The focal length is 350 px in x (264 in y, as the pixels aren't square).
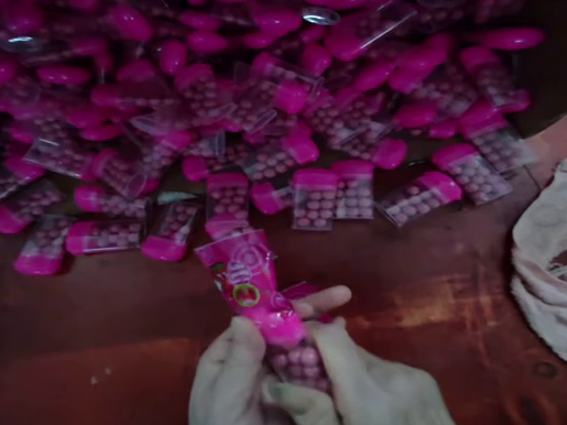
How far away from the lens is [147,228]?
329 millimetres

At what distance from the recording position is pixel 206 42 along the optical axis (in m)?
0.283

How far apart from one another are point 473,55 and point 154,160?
0.290m

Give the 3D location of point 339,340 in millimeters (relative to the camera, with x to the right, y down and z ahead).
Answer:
(28, 85, 195)

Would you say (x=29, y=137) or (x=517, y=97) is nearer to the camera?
(x=517, y=97)

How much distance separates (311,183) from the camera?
0.299 m

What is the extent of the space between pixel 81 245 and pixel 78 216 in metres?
0.048

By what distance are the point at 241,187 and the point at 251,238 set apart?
126 mm

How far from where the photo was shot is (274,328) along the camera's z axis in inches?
7.53

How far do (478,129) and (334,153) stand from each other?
12.9cm

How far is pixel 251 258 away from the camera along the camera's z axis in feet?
0.637

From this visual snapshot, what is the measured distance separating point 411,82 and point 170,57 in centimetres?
20.6

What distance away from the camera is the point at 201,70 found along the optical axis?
0.272 meters

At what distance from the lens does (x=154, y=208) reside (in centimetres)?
33.3

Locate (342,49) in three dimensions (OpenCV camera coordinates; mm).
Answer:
(49, -175, 259)

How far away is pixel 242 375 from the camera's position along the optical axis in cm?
19.2

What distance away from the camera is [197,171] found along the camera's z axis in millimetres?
322

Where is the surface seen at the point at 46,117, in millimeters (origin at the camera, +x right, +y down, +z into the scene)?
(-230, -122, 314)

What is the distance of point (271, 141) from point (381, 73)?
12.7 cm
